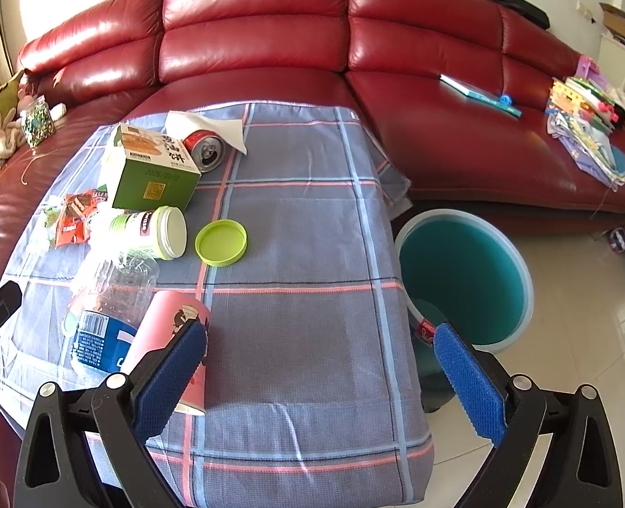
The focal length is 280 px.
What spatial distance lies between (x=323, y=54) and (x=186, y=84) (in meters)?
0.48

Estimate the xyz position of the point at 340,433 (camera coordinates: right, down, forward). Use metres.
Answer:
(0.021, 0.143, 0.189)

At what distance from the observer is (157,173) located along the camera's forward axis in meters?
0.25

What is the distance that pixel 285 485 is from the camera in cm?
16.1

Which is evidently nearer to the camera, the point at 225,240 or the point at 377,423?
the point at 377,423

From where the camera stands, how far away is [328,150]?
39.8cm

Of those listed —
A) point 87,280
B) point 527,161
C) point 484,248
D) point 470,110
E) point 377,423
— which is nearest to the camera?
point 377,423

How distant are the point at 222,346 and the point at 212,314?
0.03 meters

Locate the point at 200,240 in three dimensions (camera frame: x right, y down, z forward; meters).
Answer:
(-0.121, -0.014, 0.286)

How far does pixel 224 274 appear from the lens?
0.27 m

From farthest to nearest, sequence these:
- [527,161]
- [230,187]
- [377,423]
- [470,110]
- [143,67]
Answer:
[143,67] > [470,110] > [527,161] > [230,187] > [377,423]

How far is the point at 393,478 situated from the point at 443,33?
4.273 ft

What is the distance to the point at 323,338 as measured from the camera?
0.24m

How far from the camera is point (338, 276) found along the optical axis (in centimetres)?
27.4

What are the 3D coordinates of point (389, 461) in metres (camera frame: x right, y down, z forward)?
(0.061, 0.167, 0.174)

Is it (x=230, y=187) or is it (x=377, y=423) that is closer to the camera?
(x=377, y=423)

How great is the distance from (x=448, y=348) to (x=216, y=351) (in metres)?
0.20

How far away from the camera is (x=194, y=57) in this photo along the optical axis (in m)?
0.76

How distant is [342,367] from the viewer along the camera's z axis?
22.3 centimetres

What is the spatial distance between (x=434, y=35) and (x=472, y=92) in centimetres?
32.7

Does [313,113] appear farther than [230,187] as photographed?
Yes

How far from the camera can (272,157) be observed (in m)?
0.39

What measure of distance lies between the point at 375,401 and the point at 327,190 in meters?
0.25
